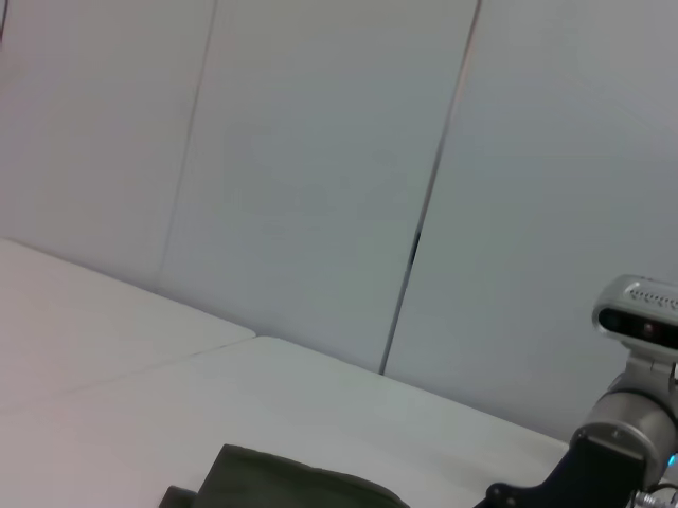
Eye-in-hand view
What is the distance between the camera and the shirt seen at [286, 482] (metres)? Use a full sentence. The distance between the lens and the shirt seen at [286, 482] is 0.461 metres.
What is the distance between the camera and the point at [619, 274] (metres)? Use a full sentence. The distance between the lens and the point at [619, 274] is 0.705 metres.
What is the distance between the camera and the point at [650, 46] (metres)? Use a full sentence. The distance between the lens and the point at [650, 46] is 0.672 metres.
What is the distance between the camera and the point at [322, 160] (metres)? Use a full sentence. The distance between the lens and the point at [322, 160] is 0.806 metres.
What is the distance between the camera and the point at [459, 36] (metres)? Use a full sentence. The distance between the lens and the point at [459, 36] is 0.734 metres.
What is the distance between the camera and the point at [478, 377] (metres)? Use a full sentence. The distance between the lens and the point at [478, 377] is 0.771 metres.
